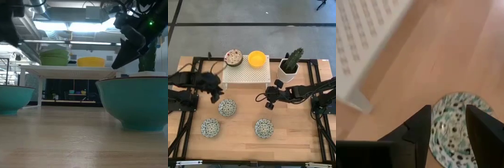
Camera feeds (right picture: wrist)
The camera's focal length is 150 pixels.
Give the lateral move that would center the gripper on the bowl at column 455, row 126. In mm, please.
Right 30 millimetres.
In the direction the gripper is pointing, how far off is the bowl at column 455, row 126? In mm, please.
116 millimetres.
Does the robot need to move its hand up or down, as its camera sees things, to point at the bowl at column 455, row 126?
Down.
